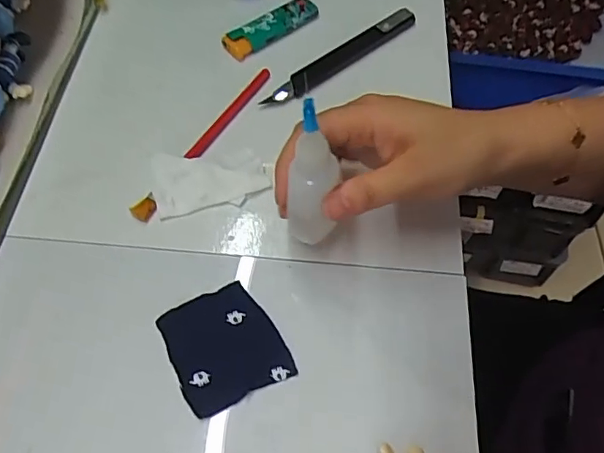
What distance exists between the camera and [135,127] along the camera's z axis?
378 millimetres

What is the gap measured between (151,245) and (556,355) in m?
0.29

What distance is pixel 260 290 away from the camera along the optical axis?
30.4 cm

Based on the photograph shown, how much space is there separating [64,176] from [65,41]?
4.30 inches

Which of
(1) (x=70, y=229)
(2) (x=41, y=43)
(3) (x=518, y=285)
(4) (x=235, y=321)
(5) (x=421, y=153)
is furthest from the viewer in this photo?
(3) (x=518, y=285)

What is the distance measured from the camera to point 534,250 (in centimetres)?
104.8

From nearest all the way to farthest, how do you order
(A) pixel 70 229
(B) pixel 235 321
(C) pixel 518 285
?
(B) pixel 235 321 < (A) pixel 70 229 < (C) pixel 518 285

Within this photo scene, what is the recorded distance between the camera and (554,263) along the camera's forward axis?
1063mm

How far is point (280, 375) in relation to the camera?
0.914ft

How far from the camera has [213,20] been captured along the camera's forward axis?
418 millimetres

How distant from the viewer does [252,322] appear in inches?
11.57

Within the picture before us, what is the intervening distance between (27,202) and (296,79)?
0.20 meters

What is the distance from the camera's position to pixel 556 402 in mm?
313

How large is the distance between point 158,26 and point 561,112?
0.29 meters

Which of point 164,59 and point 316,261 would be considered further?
point 164,59

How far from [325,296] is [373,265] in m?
0.04

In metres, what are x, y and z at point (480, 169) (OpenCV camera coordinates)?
(0.090, -0.028, 0.269)

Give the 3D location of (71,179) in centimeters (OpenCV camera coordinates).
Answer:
(-14.9, -3.0, 34.7)

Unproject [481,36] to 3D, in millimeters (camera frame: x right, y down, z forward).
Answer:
(345, -367, 1034)

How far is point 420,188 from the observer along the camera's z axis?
10.57 inches

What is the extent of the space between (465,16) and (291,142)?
0.93 metres

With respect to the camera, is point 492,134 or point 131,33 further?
point 131,33

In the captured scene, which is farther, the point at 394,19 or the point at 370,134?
the point at 394,19
